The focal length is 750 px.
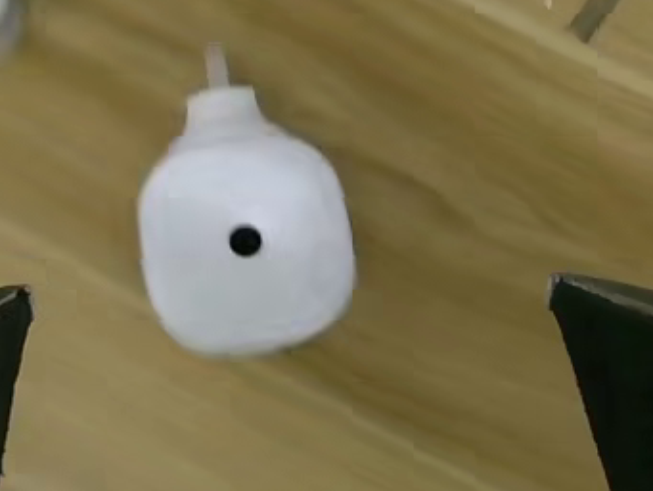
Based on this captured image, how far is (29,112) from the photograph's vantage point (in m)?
0.23

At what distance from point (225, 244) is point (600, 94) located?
14.4 centimetres

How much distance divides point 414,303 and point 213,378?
0.215ft

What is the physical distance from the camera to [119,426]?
0.701 feet

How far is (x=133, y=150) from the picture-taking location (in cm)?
22.9

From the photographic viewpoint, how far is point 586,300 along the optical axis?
0.10 meters

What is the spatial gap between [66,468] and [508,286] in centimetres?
14.4

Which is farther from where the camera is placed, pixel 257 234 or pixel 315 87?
pixel 315 87

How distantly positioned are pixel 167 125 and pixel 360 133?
0.06m

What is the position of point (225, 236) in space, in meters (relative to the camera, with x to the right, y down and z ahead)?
(-0.026, -0.002, 0.190)

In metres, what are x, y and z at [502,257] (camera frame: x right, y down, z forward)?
(0.055, 0.004, 0.243)

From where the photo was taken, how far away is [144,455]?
21.3 cm

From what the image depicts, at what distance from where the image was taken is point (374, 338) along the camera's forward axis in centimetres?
23.2

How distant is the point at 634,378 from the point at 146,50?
0.623 ft

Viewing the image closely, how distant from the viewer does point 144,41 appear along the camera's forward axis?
236 millimetres

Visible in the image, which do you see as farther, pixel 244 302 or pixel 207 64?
pixel 207 64

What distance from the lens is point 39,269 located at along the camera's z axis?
0.713 ft

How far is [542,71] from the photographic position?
0.26 m

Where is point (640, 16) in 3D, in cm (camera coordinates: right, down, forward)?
(10.6, -7.8, 26.6)

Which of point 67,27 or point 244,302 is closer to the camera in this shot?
point 244,302

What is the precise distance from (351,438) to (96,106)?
0.421 ft
